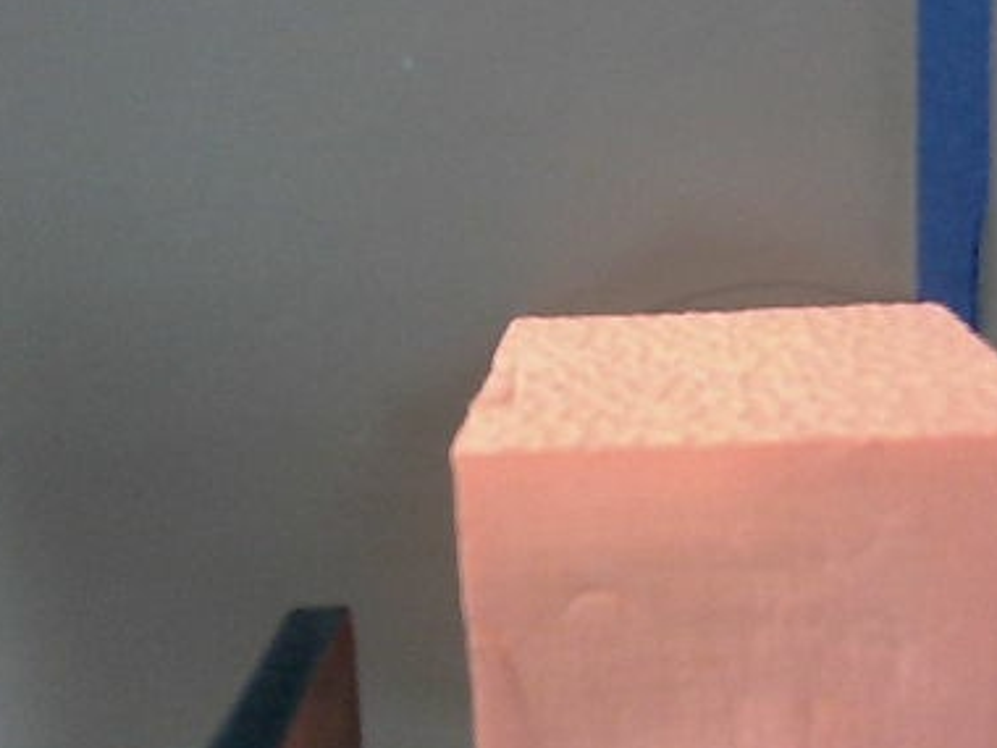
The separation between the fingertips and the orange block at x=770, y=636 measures 43mm.
